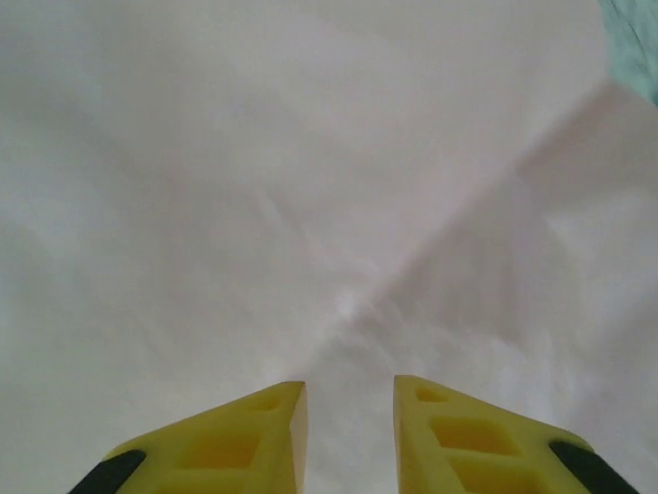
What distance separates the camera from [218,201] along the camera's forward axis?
0.662ft

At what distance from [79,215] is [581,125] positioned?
14.11 inches

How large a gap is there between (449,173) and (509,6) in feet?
0.373

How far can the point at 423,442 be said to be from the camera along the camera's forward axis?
66 mm

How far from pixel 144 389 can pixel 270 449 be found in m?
0.161

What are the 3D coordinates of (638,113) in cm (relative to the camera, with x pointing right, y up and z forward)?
(28.6, 12.3, 39.1)

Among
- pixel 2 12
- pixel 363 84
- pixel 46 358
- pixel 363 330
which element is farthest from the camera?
pixel 363 330

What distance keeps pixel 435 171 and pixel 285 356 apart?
0.142m

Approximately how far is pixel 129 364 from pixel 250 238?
7.8 cm

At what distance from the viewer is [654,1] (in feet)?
1.190

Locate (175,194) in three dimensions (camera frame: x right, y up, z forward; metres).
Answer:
(-0.067, 0.023, 0.191)

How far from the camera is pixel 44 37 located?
0.505ft

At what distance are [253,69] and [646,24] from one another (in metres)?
0.368

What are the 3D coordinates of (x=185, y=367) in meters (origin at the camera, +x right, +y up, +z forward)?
(-0.069, -0.058, 0.212)

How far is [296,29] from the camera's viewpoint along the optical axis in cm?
20.2

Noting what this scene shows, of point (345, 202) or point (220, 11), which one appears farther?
point (345, 202)

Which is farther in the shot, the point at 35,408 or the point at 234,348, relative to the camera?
the point at 234,348

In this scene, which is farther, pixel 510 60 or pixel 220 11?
pixel 510 60

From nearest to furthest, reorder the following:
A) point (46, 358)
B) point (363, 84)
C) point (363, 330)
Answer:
1. point (46, 358)
2. point (363, 84)
3. point (363, 330)

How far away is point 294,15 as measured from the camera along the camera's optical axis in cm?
20.0

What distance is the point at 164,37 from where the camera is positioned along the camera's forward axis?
0.571 ft

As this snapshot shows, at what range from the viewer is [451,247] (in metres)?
0.294

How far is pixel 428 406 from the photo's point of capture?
7.6cm
